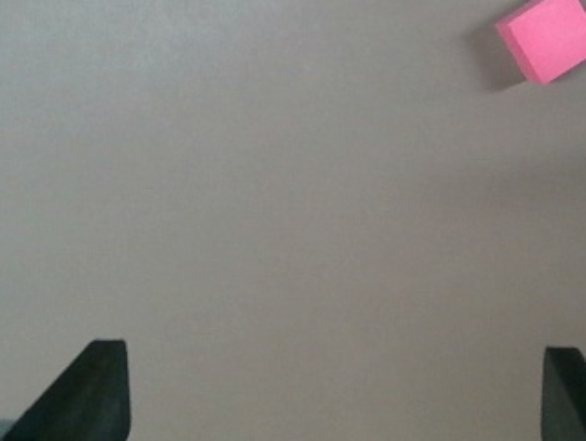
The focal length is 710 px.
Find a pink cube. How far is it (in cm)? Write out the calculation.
Location: (550, 37)
Edge pixels: (530, 0), (570, 67)
Apparent size = sqrt((570 - 530)**2 + (67 - 0)**2) = 78 px
Actual size ~ 6.4 cm
Distance from the camera = focal length * actual size / apparent size = 710 * 6.4 / 78 = 58.3 cm
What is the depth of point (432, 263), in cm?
65.8
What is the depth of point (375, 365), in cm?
67.0
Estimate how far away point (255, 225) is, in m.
0.652
